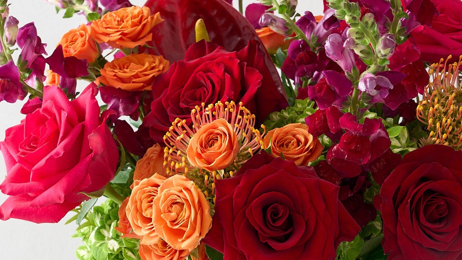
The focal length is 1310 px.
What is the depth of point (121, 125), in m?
0.879
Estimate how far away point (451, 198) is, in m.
0.793
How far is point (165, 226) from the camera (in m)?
0.794
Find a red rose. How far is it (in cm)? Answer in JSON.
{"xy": [278, 227], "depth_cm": 78.7}
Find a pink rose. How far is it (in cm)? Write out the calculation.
Position in the image: (56, 158)
Opposite edges: (19, 217), (94, 88)
Apparent size = √((94 − 19)² + (217 − 88)²) = 149 px
Real size ≈ 9.3 cm
Distance = focal length × real size ÷ apparent size = 1310 × 9.3 ÷ 149 = 81.8 cm
